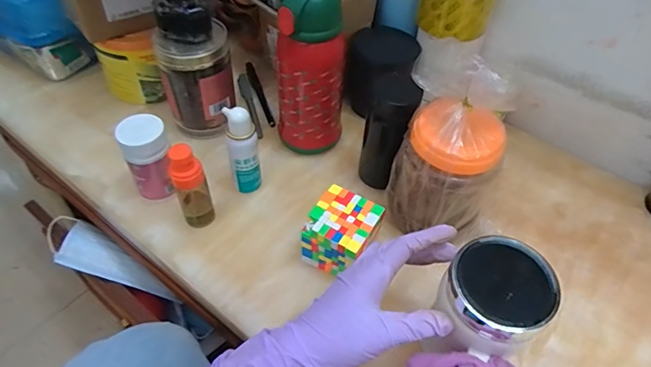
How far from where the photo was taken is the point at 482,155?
41.2cm

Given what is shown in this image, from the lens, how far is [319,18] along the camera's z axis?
1.555ft

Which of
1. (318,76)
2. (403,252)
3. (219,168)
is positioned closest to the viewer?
(403,252)

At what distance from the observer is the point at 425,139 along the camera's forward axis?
42.6 cm

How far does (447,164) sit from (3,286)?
986mm

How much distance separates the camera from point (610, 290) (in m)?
0.479

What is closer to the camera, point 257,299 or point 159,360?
point 159,360

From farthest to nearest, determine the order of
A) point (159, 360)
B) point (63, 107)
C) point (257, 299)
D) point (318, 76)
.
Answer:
point (63, 107) > point (318, 76) > point (257, 299) > point (159, 360)

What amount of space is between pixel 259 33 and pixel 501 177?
0.408 m

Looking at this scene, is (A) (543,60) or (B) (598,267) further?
(A) (543,60)

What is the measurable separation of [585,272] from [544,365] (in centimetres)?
12.5

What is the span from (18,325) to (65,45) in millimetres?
580

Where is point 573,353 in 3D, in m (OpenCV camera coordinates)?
(0.234, 0.160, 0.431)

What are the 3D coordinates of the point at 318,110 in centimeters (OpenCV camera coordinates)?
(-0.9, -8.7, 54.2)

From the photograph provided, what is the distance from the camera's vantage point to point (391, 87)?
49.4cm

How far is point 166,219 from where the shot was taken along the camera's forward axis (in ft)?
1.722

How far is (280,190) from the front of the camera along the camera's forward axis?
1.847 feet

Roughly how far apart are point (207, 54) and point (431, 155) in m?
0.287

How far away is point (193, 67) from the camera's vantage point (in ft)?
1.758

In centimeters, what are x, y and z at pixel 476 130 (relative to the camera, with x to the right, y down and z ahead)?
(13.8, -4.8, 41.6)

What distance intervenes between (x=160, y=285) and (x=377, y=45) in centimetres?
43.7

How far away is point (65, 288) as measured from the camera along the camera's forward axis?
956 millimetres

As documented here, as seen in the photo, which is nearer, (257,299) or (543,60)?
(257,299)
